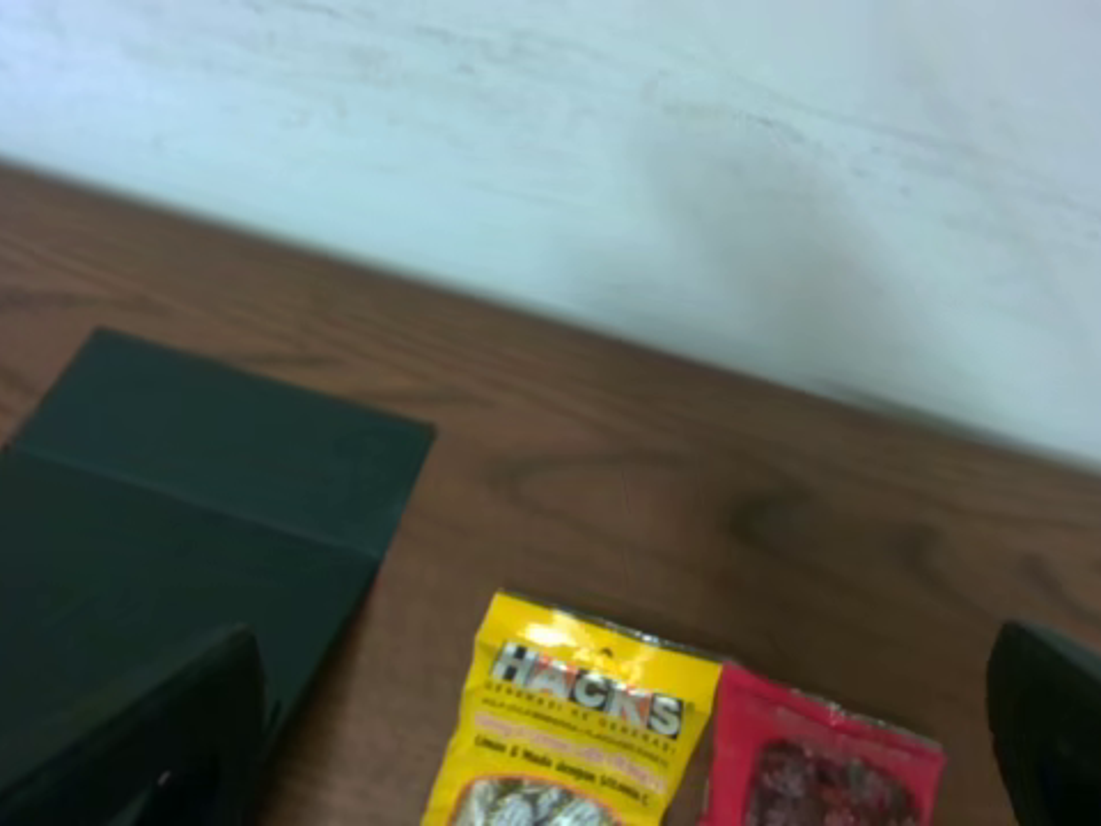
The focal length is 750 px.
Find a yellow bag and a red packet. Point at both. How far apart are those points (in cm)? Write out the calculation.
Yellow bag: pixel (588, 700), depth: about 33.3 cm
Red packet: pixel (817, 767), depth: about 32.6 cm
Gap across the image: about 10.5 cm
Depth gap = 33.3 - 32.6 = 0.7 cm
Straight-line distance = sqrt(gap across the image^2 + depth gap^2) = sqrt(10.5^2 + 0.7^2) = 10.5 cm
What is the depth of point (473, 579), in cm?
37.4
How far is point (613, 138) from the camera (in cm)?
37.7
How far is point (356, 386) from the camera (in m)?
0.42
